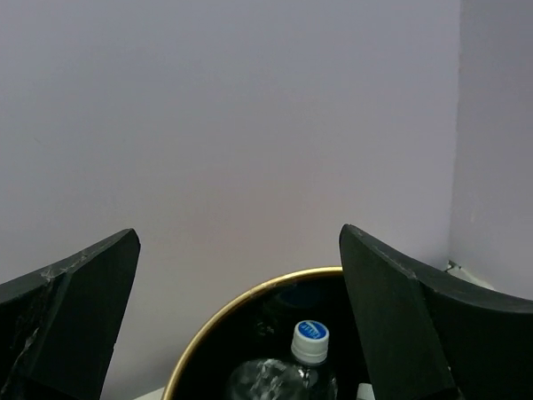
The capped bottle at (309, 341), left of the hand or right of it? right
How far forward along the tool axis does the capped bottle at (309, 341) sit relative to the gripper's fingertips, in meters? Leave out the unit. 0.008
